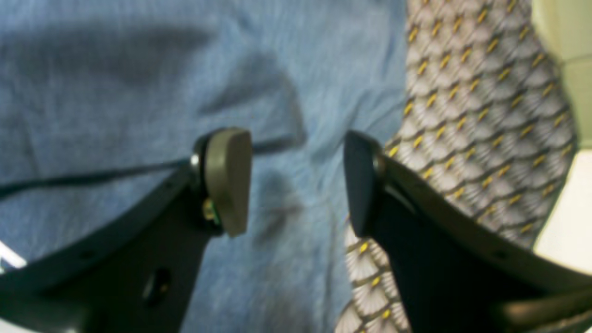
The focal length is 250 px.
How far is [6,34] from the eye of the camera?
0.120 m

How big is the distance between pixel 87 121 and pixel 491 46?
1.056 feet

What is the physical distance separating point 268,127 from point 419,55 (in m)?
0.145

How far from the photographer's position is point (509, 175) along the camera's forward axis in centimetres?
23.1

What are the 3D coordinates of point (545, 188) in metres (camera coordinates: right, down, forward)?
(0.230, 0.020, 0.232)

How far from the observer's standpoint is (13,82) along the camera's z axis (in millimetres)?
121

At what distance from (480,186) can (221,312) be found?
23.4 centimetres

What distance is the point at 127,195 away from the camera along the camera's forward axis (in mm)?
137

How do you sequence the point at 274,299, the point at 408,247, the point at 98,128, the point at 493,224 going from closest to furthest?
the point at 408,247
the point at 98,128
the point at 274,299
the point at 493,224

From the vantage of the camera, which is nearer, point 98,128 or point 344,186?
point 98,128

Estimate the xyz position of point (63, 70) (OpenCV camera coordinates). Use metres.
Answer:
(-0.119, -0.050, 0.128)

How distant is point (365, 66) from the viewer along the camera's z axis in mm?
190

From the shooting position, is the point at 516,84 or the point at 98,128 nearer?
the point at 98,128

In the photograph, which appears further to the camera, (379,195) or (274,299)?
(274,299)

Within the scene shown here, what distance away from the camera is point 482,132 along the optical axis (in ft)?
0.749

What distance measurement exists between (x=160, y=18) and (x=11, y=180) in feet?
0.369

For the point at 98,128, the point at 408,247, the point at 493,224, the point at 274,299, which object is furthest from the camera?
the point at 493,224

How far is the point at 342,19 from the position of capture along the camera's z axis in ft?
0.606

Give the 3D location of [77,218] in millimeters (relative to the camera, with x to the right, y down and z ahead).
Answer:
(-113, 27, 130)

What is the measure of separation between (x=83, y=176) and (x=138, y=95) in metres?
0.051

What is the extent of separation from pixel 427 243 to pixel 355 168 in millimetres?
41

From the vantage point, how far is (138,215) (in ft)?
0.219

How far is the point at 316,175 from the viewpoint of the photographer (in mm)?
175
